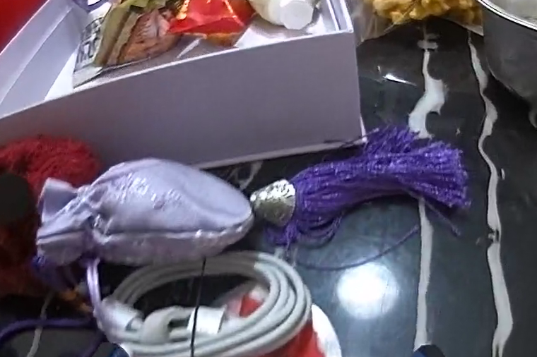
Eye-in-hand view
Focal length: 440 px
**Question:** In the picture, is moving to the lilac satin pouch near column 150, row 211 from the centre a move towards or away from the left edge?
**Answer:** Towards.

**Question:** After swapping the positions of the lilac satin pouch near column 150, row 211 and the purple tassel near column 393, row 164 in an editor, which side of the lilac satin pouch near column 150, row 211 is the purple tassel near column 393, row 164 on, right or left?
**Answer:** Left.

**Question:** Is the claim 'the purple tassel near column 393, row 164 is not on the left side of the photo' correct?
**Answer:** Yes.

